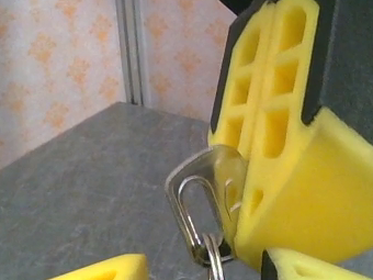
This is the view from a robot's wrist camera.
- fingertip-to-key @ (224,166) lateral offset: 0.4cm to the right
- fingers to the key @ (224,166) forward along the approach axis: 1.3cm
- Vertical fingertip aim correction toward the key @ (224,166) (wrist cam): up
